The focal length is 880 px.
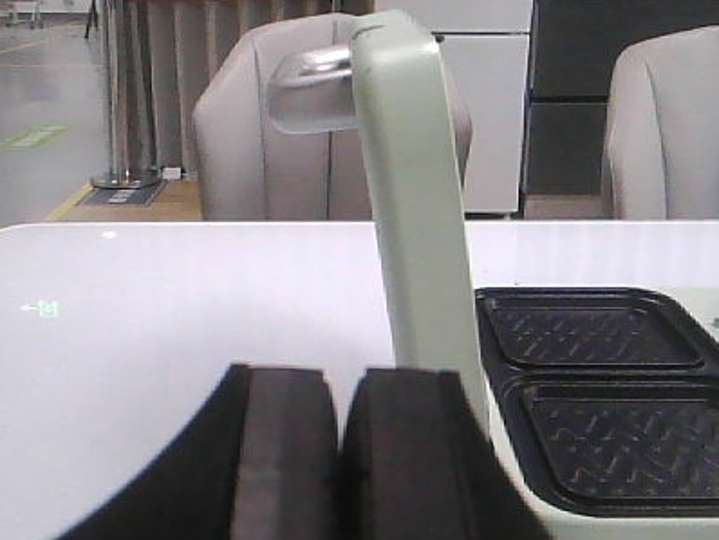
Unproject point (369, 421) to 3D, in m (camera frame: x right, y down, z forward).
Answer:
(0.001, 0.017, 0.101)

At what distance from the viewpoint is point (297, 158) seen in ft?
5.339

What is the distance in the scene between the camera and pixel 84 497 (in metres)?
0.474

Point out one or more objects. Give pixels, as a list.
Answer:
- white cabinet [457,17]

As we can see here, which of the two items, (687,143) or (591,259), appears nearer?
(591,259)

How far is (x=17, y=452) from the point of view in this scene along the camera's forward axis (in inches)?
20.35

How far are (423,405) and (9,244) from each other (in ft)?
2.817

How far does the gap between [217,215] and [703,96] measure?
2.706 ft

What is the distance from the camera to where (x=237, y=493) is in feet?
0.290

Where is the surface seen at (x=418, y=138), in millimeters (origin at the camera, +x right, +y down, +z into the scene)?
(21, -47, 316)

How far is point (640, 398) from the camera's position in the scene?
466 millimetres

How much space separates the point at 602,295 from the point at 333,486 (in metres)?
0.527

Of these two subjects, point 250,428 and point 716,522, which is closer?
point 250,428

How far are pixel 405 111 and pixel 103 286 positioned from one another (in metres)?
0.525

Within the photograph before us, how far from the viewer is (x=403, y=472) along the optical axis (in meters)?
0.092

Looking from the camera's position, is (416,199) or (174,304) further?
(174,304)

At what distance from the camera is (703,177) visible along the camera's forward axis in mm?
1386

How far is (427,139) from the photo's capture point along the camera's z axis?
1.038 ft
